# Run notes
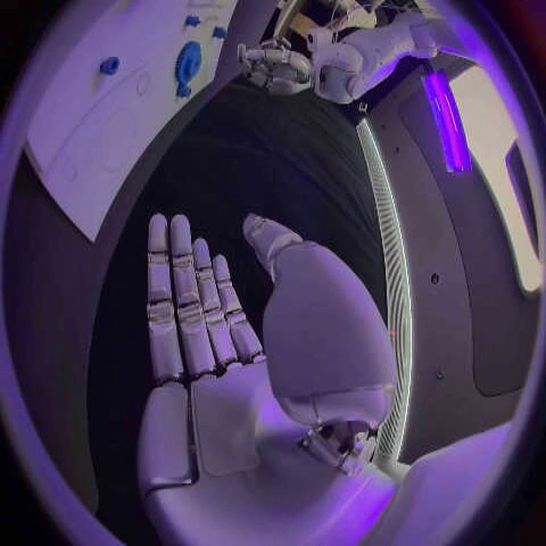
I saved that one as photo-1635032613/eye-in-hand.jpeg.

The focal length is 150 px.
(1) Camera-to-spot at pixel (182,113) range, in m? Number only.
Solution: 0.22
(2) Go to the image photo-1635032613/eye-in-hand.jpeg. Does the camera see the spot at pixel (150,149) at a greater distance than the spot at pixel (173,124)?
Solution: Nope.
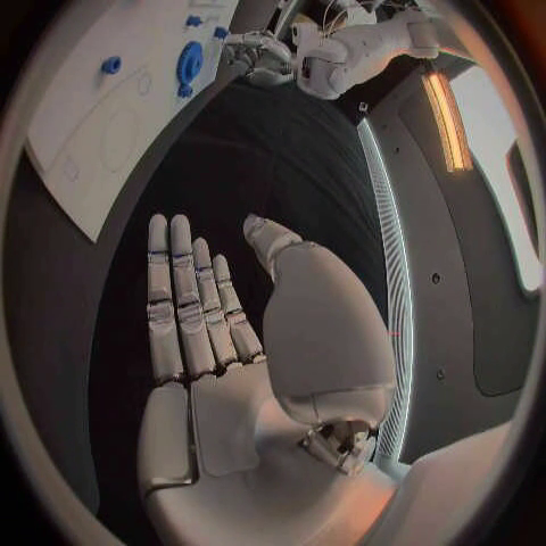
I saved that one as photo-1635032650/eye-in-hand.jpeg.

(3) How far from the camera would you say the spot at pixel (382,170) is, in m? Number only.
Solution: 1.49
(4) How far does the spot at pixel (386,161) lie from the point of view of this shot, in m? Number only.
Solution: 1.46
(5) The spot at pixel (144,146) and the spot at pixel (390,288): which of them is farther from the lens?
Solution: spot at pixel (390,288)
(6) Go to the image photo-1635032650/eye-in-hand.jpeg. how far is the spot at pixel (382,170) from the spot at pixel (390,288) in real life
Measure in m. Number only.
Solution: 1.33
